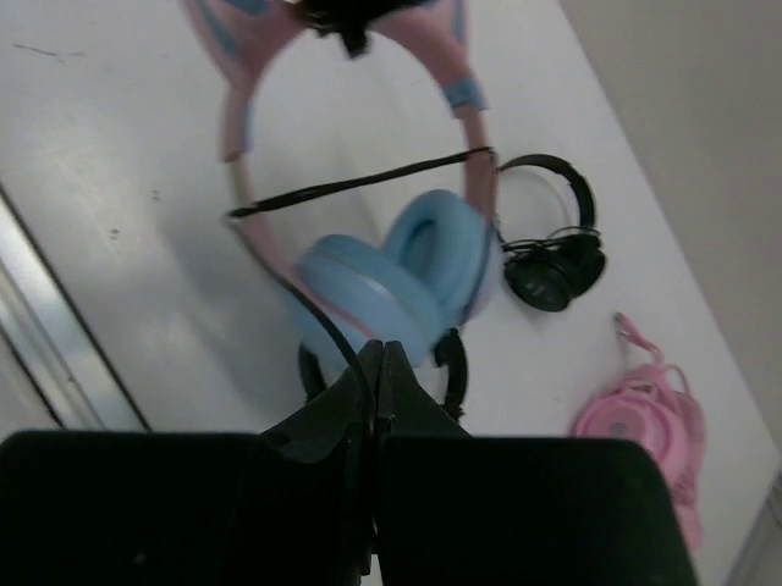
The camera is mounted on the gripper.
Question: How far should you strafe to line up with the headphones at (550, 271)? I need it in centimeters. Digits only. Positive means right.
Answer: 15.1

Question: How far must the end effector move forward until its tips are level with the headphones at (550, 271)? I need it in centimeters. Digits only.
Answer: 23.9

